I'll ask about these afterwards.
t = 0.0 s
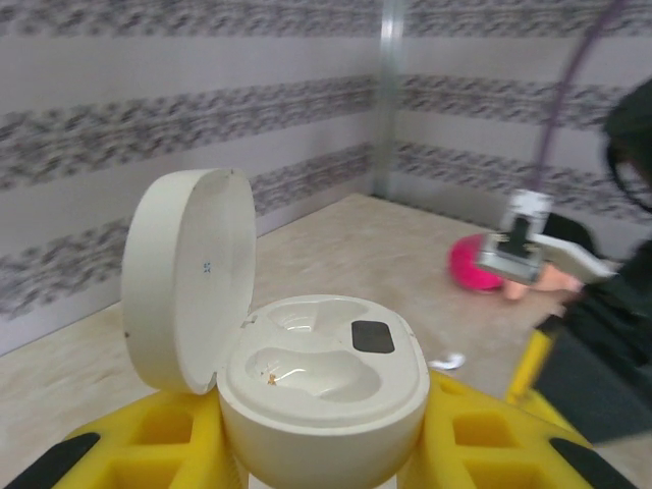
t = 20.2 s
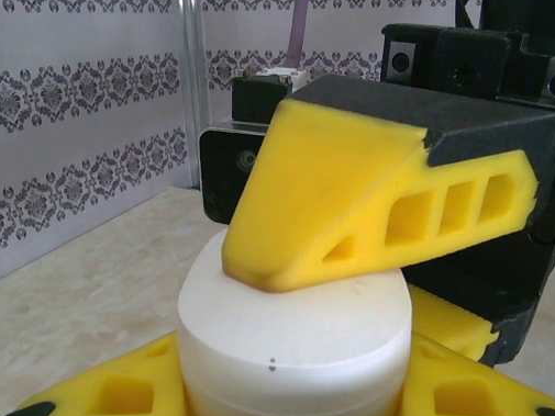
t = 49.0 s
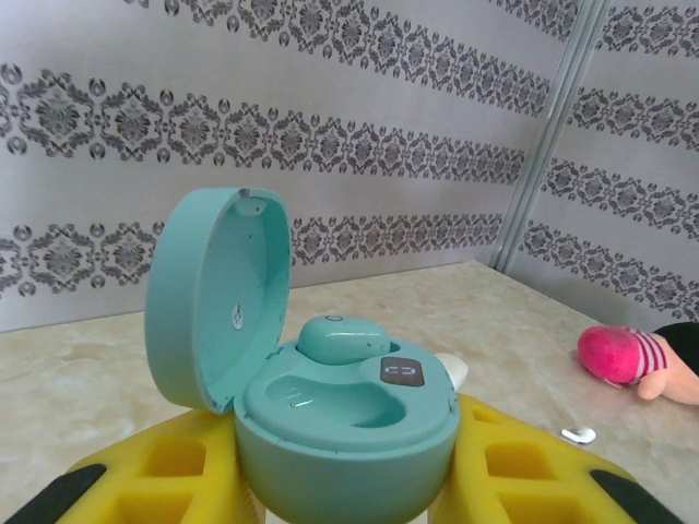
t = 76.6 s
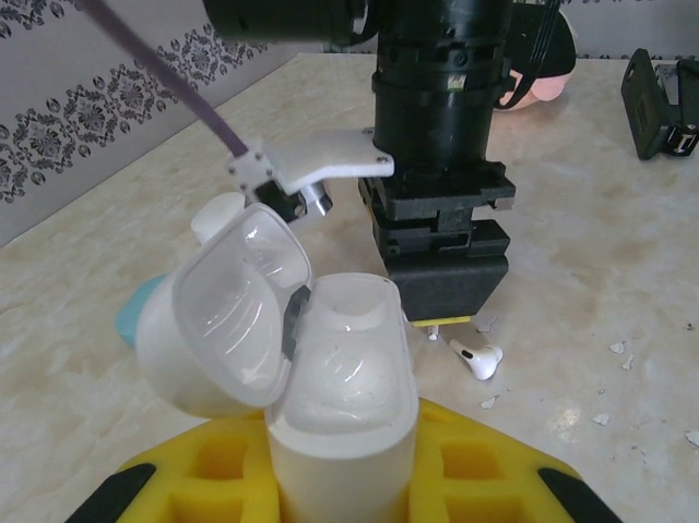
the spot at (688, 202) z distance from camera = 312 mm
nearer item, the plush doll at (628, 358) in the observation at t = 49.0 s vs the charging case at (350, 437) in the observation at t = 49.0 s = the charging case
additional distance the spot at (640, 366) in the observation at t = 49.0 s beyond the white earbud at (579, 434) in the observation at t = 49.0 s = 85 mm
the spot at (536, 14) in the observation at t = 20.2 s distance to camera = 122 mm
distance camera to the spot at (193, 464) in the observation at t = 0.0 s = 57 mm
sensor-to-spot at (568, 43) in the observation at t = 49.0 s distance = 793 mm
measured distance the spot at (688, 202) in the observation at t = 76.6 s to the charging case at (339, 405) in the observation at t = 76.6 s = 364 mm
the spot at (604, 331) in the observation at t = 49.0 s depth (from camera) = 552 mm
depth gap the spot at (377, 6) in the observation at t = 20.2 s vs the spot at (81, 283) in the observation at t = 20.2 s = 106 mm
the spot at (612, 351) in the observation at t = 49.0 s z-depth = 528 mm
